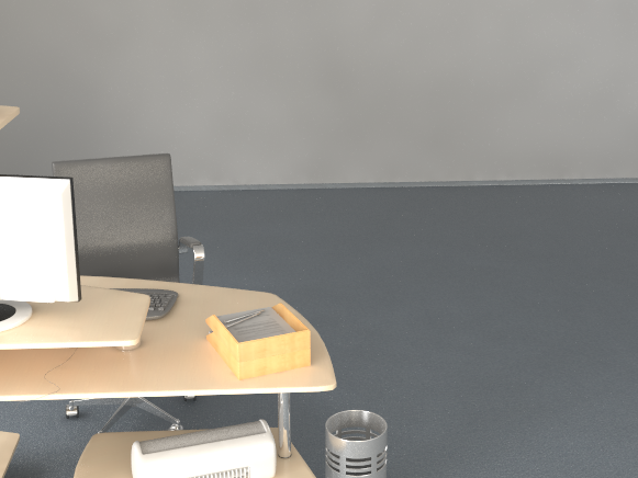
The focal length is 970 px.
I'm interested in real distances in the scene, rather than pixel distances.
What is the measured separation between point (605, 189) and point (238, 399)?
4083 millimetres

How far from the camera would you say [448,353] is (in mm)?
4674

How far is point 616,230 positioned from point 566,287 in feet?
3.75

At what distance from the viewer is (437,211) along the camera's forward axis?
6.80m

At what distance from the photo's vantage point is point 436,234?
6333mm

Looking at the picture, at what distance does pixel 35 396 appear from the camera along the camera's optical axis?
2.77m

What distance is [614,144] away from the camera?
739cm

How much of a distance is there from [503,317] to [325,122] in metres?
2.65

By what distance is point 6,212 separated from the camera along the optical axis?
109 inches

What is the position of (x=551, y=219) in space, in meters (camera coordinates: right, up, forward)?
(1.58, 0.13, 6.61)

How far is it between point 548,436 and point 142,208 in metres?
1.89

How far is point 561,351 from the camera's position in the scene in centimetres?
469

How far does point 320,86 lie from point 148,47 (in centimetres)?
127

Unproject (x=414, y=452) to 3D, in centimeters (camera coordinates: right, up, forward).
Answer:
(37, -83, 386)

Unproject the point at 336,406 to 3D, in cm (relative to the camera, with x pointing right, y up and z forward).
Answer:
(7, -71, 420)

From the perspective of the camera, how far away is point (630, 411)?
414 cm

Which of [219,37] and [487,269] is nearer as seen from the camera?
[487,269]

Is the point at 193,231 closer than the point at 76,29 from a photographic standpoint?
Yes

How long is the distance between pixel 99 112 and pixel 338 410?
3.77 m

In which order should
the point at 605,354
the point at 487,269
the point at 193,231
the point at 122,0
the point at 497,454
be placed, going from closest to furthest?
the point at 497,454 < the point at 605,354 < the point at 487,269 < the point at 193,231 < the point at 122,0

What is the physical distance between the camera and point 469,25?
7034 mm

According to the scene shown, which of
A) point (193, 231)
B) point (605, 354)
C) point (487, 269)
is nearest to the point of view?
point (605, 354)
